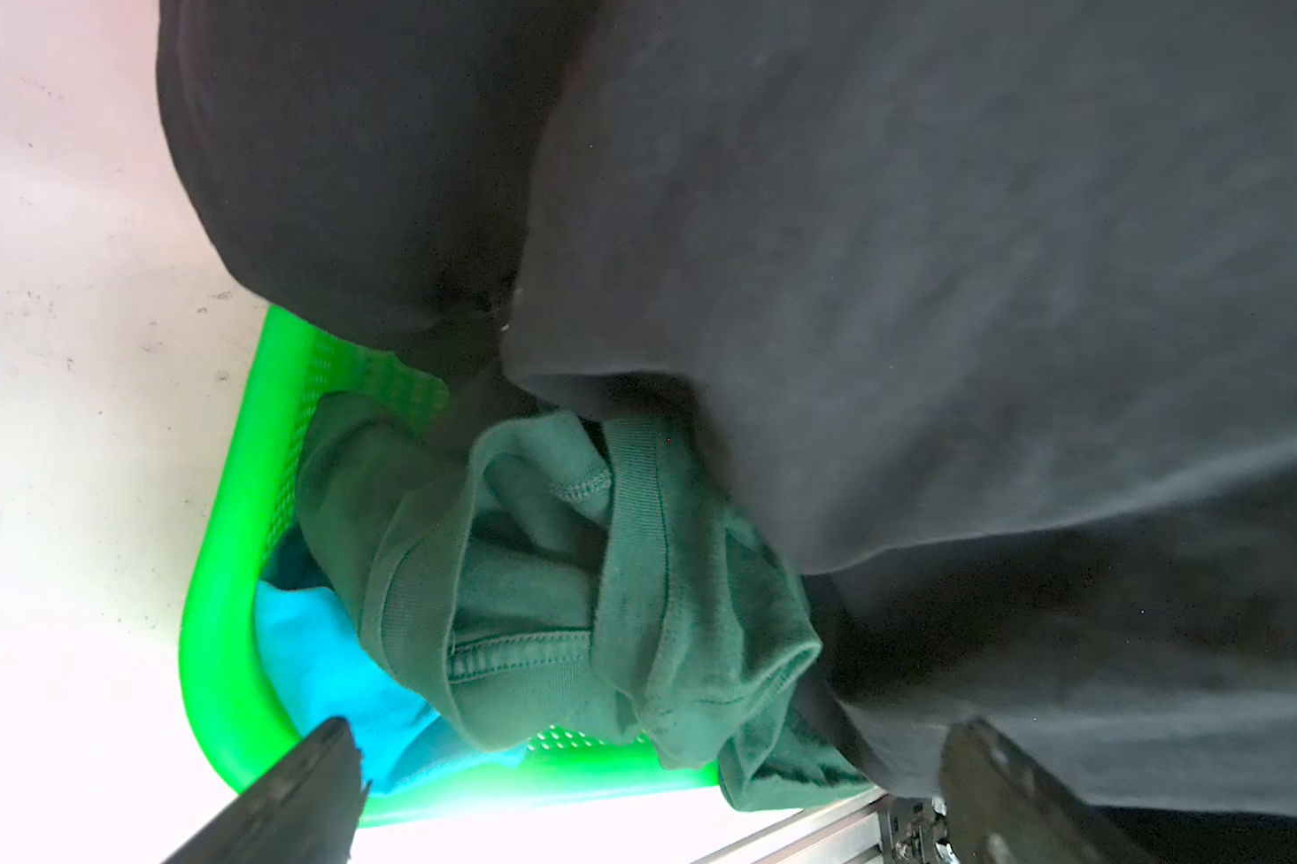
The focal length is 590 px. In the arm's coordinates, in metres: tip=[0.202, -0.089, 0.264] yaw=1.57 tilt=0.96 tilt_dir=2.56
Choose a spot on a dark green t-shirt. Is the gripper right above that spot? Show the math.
Dark green t-shirt: pixel (574, 582)
Going straight down, the gripper lands at: (431, 686)
Offset right in the image ~ 0.038 m
Offset up in the image ~ 0.027 m
Image right, in the arm's axes = (cos(yaw), sin(yaw)) = (cos(1.57), sin(1.57)) = (0.001, 1.000)
Image up, in the arm's axes = (-sin(yaw), cos(yaw)) = (-1.000, 0.001)
Move = offset right * image right + offset up * image up = 0.038 * (0.001, 1.000) + 0.027 * (-1.000, 0.001) = (-0.027, 0.038) m
New position = tip + move = (0.202, -0.089) + (-0.027, 0.038) = (0.175, -0.051) m
Distance to move = sqrt((-0.027)**2 + 0.038**2) = 0.047 m
Lined up (within 0.02 m)? 0.047 >= 0.02, so no
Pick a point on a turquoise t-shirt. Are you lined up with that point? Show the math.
Turquoise t-shirt: pixel (335, 667)
Going straight down, the gripper lands at: (431, 686)
Offset right in the image ~ -0.015 m
Offset up in the image ~ 0.002 m
Image right, in the arm's axes = (cos(yaw), sin(yaw)) = (cos(1.57), sin(1.57)) = (0.001, 1.000)
Image up, in the arm's axes = (-sin(yaw), cos(yaw)) = (-1.000, 0.001)
Move = offset right * image right + offset up * image up = -0.015 * (0.001, 1.000) + 0.002 * (-1.000, 0.001) = (-0.002, -0.015) m
New position = tip + move = (0.202, -0.089) + (-0.002, -0.015) = (0.200, -0.104) m
Distance to move = sqrt((-0.002)**2 + (-0.015)**2) = 0.015 m
Lined up (within 0.02 m)? 0.015 < 0.02, so yes
